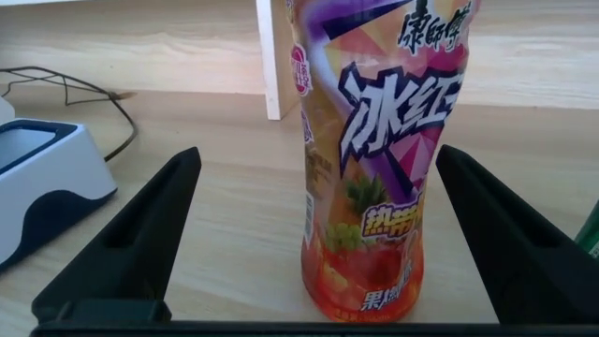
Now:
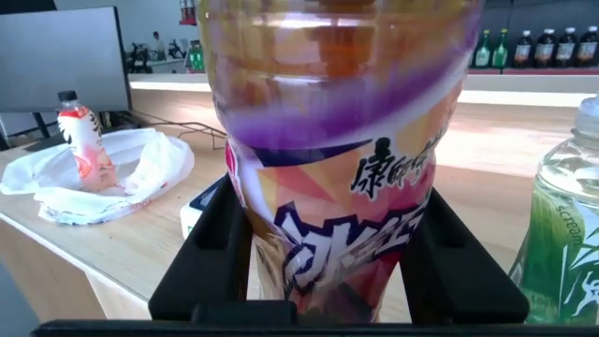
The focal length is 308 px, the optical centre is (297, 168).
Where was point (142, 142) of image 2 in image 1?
out of view
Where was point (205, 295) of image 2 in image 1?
on the gripper
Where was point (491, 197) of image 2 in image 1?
[463, 129]
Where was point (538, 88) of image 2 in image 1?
out of view
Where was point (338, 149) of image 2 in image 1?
moved
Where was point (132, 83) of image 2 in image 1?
out of view
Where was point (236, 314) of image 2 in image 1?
on the gripper
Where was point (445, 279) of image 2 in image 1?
on the gripper
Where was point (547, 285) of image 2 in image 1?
out of view
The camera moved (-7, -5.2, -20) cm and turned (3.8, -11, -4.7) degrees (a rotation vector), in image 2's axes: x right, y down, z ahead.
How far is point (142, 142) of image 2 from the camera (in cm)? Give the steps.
Same point in image 1: out of view, so can't triangulate
Depth ≈ 73.0 cm
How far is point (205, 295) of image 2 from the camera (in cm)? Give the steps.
Same point in image 1: it moves with the camera, so can't triangulate
Depth ≈ 6.8 cm
